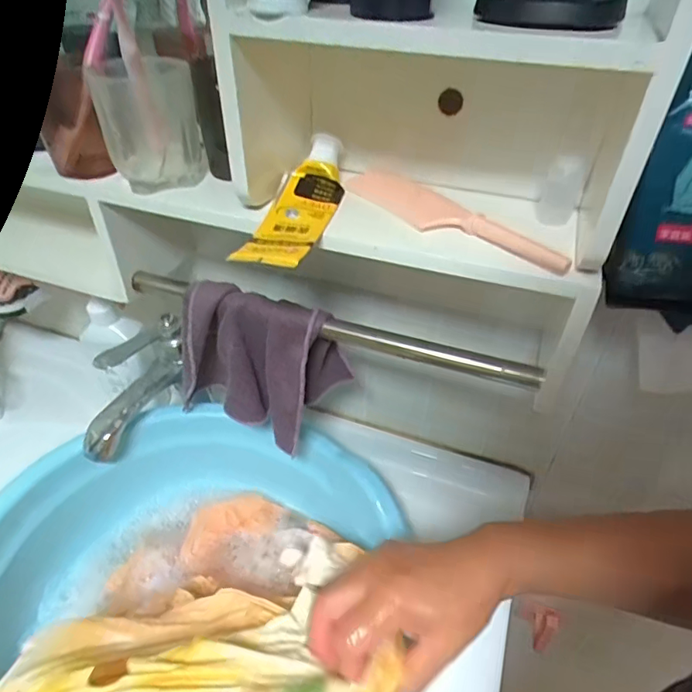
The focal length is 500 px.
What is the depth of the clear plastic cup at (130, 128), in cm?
40.1
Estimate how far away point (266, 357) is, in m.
0.45
